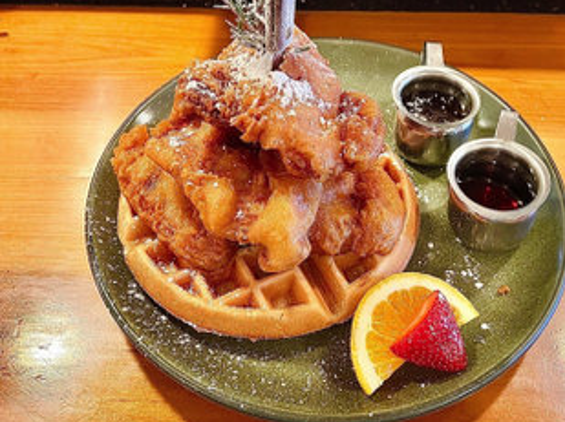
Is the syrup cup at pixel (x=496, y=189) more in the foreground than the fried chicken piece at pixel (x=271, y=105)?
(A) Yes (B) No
(B)
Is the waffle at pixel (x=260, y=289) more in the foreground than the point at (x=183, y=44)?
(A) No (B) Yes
(B)
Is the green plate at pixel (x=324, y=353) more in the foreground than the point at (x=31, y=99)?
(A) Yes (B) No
(A)
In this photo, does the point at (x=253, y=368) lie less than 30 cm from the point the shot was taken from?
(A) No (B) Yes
(A)
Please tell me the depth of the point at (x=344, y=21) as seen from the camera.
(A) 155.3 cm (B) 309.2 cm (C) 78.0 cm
(C)
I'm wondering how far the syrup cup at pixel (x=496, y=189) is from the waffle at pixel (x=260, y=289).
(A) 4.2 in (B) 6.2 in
(B)
